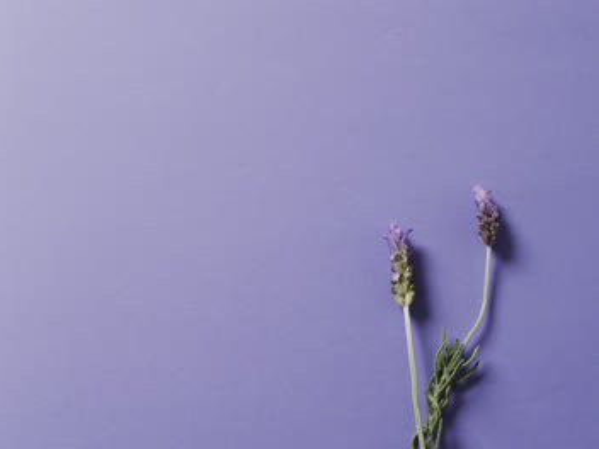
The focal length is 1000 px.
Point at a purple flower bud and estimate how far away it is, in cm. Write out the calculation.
Position in the image: (400, 266)
Edges: (395, 223), (404, 306)
Span in the image = sqrt((404 - 395)**2 + (306 - 223)**2) = 83 px
Real span ~ 3.8 cm
Depth = focal length * real span / span in the image = 1000 * 3.8 / 83 = 45.8 cm
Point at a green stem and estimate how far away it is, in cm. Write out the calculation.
Position in the image: (484, 293)
Edges: (465, 344), (490, 247)
Span in the image = sqrt((490 - 465)**2 + (344 - 247)**2) = 100 px
Real span ~ 4.6 cm
Depth = focal length * real span / span in the image = 1000 * 4.6 / 100 = 46.0 cm
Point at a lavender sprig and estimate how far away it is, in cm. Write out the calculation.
Position in the image: (489, 240)
Edges: (467, 342), (489, 191)
Span in the image = sqrt((489 - 467)**2 + (342 - 191)**2) = 153 px
Real span ~ 6.9 cm
Depth = focal length * real span / span in the image = 1000 * 6.9 / 153 = 45.1 cm
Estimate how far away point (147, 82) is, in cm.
48.1
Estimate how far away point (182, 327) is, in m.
0.47
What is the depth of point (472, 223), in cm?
46.7
